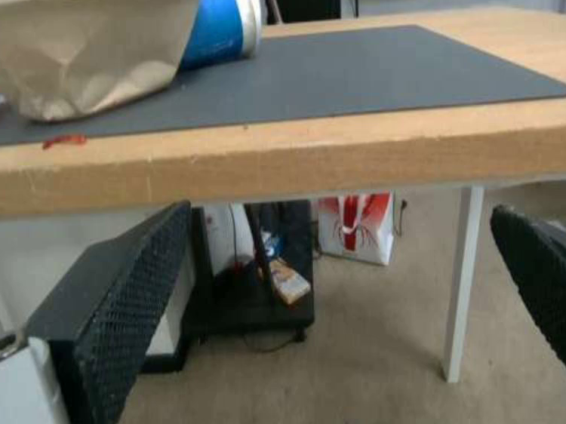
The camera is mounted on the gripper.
> How distant is the surface at column 555, row 194 from the surface at column 417, row 243?
779 millimetres
> What distance is the surface at column 417, row 243 from the camera at?
1463 millimetres
> Pick the farther one: the surface at column 195, row 382 or the surface at column 293, row 233.
the surface at column 293, row 233
> Tell me the distance between the camera and the surface at column 360, row 122.
193 millimetres
